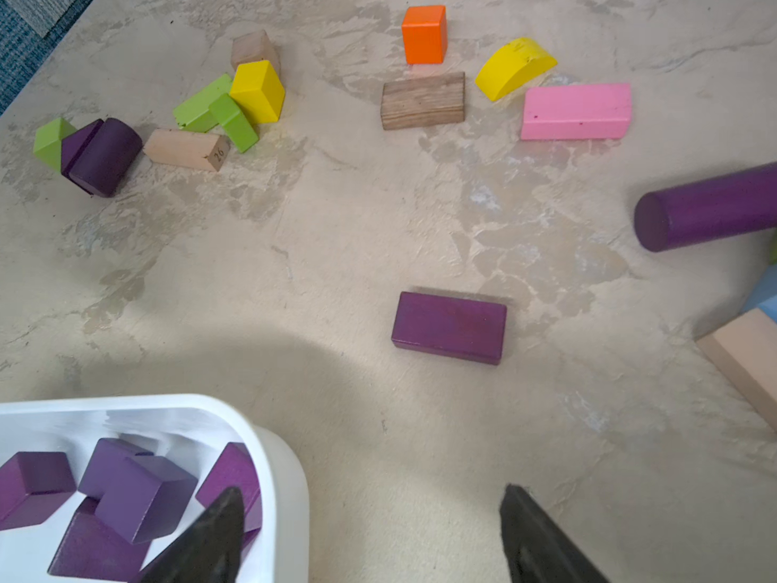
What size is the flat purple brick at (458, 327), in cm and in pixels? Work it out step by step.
Physical size ≈ 5.9 cm
Endpoints: (395, 316), (503, 335)
Apparent size = √((503 − 395)² + (335 − 316)²) = 110 px
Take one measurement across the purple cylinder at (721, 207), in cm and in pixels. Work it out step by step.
Physical size ≈ 2.9 cm
Endpoints: (714, 176), (728, 236)
Apparent size = √((728 − 714)² + (236 − 176)²) = 62 px
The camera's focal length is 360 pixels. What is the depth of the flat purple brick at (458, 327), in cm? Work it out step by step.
Depth = focal length × physical size / apparent size = 360 × 5.9 / 110 = 19.3 cm
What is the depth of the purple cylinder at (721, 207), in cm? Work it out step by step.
Depth = focal length × physical size / apparent size = 360 × 2.9 / 62 = 16.8 cm
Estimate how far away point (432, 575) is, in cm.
17.3
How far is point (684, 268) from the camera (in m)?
0.19
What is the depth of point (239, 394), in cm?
22.9
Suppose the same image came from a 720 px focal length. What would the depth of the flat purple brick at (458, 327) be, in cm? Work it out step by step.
Depth = focal length × physical size / apparent size = 720 × 5.9 / 110 = 38.6 cm
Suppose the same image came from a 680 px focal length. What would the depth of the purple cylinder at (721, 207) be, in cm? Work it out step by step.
Depth = focal length × physical size / apparent size = 680 × 2.9 / 62 = 31.8 cm
